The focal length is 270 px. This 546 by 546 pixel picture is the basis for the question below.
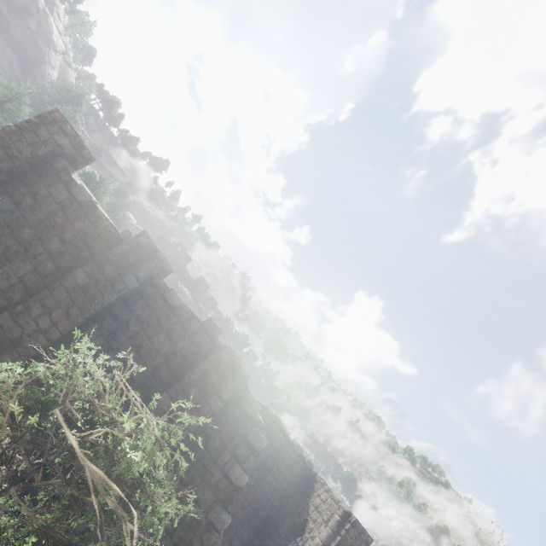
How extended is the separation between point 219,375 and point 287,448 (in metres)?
12.3

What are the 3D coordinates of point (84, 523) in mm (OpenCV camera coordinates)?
(-4553, 6033, 6578)

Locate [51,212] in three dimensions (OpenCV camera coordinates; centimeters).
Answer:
(-677, -187, 835)

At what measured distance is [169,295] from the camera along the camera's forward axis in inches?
332

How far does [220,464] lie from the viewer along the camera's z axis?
7.82m

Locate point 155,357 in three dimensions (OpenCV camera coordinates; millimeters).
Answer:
(-3458, 2477, 8047)

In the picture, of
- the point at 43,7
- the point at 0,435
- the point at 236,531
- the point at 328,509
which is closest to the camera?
the point at 0,435

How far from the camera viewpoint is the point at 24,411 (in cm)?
218

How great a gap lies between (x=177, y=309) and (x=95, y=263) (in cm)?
265

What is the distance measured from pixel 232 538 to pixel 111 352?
14.8 meters

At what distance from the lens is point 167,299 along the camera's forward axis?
27.6 feet

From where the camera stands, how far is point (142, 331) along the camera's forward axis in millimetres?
8117

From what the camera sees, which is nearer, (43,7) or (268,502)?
(268,502)

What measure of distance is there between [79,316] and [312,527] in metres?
15.1

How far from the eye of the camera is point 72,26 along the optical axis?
221 ft

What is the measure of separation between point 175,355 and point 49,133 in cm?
792

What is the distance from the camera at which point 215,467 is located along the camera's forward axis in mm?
7777

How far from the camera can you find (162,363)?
805 centimetres

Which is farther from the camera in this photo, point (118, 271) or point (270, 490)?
point (270, 490)

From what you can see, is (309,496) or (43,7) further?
(43,7)

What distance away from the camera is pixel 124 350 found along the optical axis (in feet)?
26.0

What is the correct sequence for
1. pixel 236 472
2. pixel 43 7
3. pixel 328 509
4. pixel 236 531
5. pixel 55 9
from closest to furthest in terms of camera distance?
1. pixel 236 472
2. pixel 328 509
3. pixel 236 531
4. pixel 43 7
5. pixel 55 9

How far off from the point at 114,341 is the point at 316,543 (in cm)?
1283
